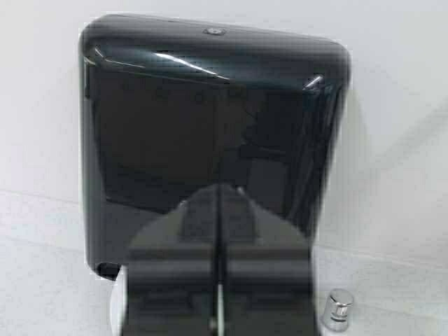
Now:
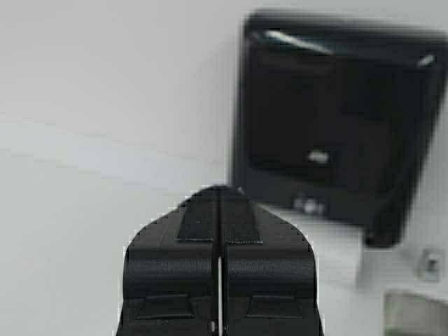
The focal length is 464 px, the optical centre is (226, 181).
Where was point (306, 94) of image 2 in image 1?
[169, 127]
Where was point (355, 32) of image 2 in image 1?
[226, 46]
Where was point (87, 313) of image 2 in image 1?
out of view
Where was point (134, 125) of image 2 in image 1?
out of view
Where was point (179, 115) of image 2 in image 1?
[32, 145]
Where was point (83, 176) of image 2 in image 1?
out of view
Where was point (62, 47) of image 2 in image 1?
out of view
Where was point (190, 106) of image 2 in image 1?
[44, 133]
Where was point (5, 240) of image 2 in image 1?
out of view
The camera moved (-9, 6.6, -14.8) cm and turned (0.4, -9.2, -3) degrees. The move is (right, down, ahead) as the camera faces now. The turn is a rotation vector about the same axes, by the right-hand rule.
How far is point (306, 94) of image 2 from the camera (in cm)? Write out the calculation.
Match in image 1: (169, 127)
Lens distortion: small
With the camera's turn undone = (169, 127) rotated by (-0.4, 9.2, 3) degrees = (247, 130)
Shift in x = 247 - 306 = -59 px
Pixels from centre = 247 - 226 = 21 px
Depth = (focal length * move right - pixels from centre * move ahead) / shift = (464 * (-9) - 21 * (-14.8)) / (-59) = (-4176 - (-310.8)) / (-59) = -3865.2 / (-59) = 65.5 cm
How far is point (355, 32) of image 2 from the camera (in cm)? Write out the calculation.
Match in image 1: (226, 46)
Lens distortion: small
With the camera's turn undone = (226, 46) rotated by (-0.4, 9.2, 3) degrees = (308, 50)
Shift in x = 308 - 355 = -47 px
Pixels from centre = 308 - 226 = 82 px
Depth = (focal length * move right - pixels from centre * move ahead) / shift = (464 * (-9) - 82 * (-14.8)) / (-47) = (-4176 - (-1213.6)) / (-47) = -2962.4 / (-47) = 63.0 cm
